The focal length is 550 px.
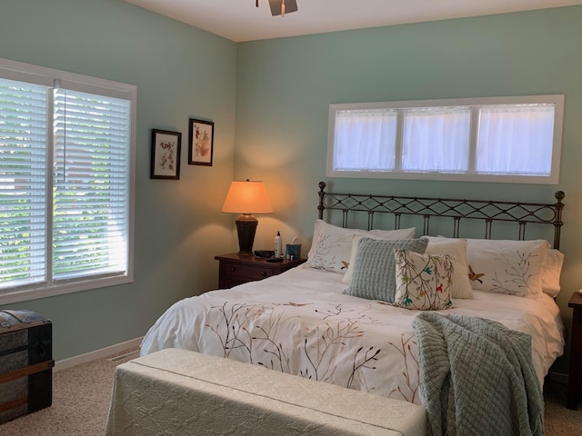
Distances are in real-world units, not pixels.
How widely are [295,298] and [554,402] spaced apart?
1902 mm

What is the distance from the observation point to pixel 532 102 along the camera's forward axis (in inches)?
157

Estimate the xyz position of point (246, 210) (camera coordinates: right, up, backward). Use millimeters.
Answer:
(-386, 68, -4820)

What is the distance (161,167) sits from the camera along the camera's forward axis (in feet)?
14.9

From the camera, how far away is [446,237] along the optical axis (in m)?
4.26

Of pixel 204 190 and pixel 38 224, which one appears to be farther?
pixel 204 190

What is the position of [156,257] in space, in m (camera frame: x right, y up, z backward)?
(-1.12, -0.33, -4.61)

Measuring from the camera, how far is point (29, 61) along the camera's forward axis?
11.6ft

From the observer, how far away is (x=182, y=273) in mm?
4883

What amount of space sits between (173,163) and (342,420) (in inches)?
122

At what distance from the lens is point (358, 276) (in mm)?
3387

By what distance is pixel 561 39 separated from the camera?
389cm

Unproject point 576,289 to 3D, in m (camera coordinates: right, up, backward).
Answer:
(2.03, -0.51, -3.90)

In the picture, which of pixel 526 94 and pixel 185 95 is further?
pixel 185 95

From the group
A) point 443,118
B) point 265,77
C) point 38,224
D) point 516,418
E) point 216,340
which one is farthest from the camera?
point 265,77

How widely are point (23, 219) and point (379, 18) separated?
302 cm

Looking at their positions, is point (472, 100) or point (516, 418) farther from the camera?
point (472, 100)

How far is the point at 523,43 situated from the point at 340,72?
1.47m

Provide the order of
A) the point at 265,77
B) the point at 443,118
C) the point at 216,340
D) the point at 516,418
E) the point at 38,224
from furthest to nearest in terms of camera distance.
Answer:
the point at 265,77
the point at 443,118
the point at 38,224
the point at 216,340
the point at 516,418

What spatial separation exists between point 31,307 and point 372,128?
9.63 ft

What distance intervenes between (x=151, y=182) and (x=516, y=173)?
2846mm

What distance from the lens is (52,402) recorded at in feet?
10.9

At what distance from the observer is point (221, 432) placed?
2.25 meters
